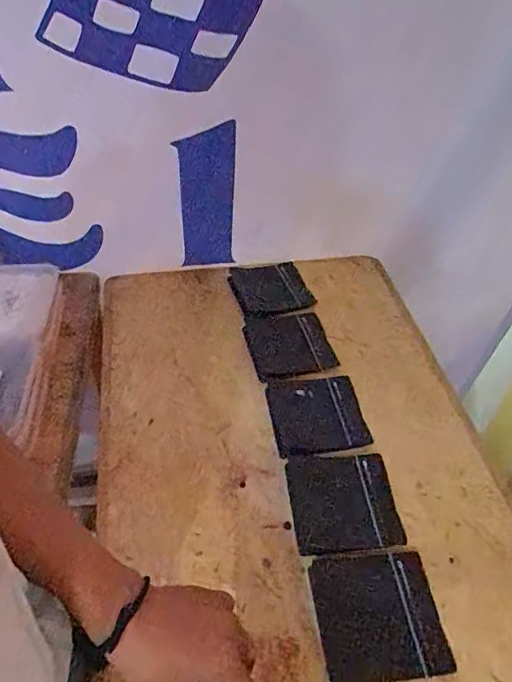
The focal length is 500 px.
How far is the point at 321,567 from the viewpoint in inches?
25.34

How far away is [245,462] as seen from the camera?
74.4cm

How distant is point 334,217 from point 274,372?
2.689 feet

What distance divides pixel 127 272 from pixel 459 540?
776 mm

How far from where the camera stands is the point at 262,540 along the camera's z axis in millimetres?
669

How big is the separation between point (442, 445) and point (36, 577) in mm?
645

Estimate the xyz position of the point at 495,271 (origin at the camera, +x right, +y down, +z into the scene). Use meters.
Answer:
(0.696, -0.203, 1.485)

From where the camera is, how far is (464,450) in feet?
2.681

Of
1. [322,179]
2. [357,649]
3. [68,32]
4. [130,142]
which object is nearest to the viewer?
[357,649]

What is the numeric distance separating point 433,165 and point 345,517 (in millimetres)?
861

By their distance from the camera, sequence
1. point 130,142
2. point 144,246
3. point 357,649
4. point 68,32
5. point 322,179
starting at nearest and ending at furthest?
1. point 357,649
2. point 68,32
3. point 130,142
4. point 144,246
5. point 322,179

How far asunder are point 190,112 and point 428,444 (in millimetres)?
641

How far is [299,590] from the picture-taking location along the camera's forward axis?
62.8 cm

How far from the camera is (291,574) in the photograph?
64.2 centimetres

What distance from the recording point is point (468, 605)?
0.628m

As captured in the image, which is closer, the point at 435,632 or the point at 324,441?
the point at 435,632

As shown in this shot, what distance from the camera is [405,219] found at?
1.433 m

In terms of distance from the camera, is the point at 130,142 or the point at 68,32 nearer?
the point at 68,32

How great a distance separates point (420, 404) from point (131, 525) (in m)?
0.504

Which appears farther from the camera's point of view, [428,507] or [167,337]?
[167,337]

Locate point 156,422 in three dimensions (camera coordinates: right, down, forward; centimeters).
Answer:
(-15.6, 12.8, 78.4)

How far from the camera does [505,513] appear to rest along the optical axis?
2.393 feet

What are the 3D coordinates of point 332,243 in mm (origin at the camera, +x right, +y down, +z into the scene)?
(249, -317, 1644)
